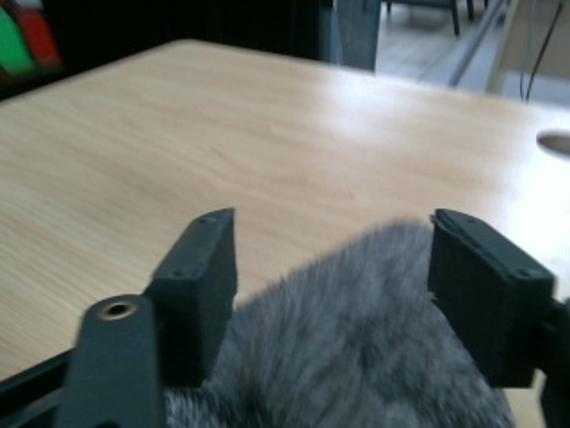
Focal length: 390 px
Prompt: depth of point <175, 31>
Roughly is fine.
Response: That's 1.34 m.

Prompt: How far from the camera would you say point <506, 147> is? Roughly is fine.
Response: It's roughly 0.33 m from the lens.

Prompt: Between point <70, 213> and point <145, 255>, what's closest to the camera?
Response: Point <145, 255> is nearer.

Prompt: What's the z-distance of point <273, 359> from the camera? Roughly is fine.
Response: That's 0.17 m.

